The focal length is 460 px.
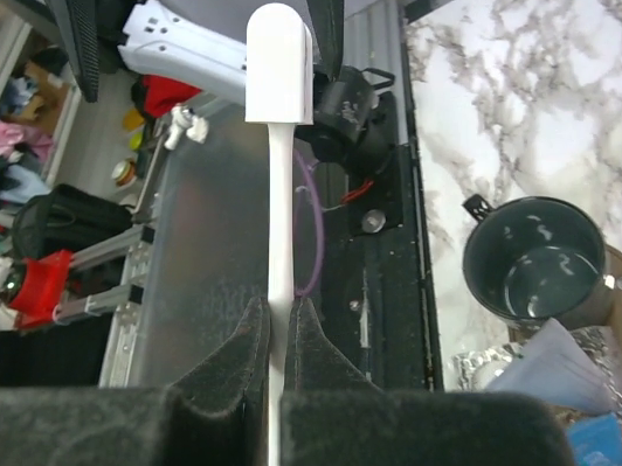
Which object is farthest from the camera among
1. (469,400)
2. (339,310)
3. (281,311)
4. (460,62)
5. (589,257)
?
(460,62)

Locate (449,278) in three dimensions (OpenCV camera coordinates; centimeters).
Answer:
(14.0, 4.6, 46.4)

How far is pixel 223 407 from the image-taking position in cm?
6.3

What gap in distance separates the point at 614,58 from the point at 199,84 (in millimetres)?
416

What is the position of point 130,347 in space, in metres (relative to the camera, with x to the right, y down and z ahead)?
(-0.303, 0.192, 0.758)

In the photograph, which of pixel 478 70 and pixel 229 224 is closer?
pixel 478 70

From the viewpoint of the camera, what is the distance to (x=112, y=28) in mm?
453

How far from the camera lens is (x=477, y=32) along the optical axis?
0.56 metres

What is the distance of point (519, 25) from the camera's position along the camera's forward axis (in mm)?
531

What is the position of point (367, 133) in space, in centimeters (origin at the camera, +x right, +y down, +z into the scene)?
(6.4, -11.2, 52.0)

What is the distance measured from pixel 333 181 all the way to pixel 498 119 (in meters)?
0.21

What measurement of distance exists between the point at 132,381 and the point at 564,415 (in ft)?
2.14

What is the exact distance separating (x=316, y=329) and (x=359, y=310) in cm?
41.1

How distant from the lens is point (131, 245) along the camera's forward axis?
857mm

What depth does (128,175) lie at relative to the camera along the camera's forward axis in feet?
7.92

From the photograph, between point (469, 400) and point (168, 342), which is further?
point (168, 342)

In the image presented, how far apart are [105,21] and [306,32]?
16.46 inches

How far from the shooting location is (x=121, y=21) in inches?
18.03

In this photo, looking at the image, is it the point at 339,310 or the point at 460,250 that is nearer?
the point at 460,250

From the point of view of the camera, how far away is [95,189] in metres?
2.51

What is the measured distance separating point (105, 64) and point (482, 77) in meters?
0.42

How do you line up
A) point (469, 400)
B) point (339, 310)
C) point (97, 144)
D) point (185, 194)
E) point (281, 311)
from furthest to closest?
point (97, 144) > point (185, 194) > point (339, 310) > point (281, 311) > point (469, 400)

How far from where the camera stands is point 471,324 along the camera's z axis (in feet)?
1.42
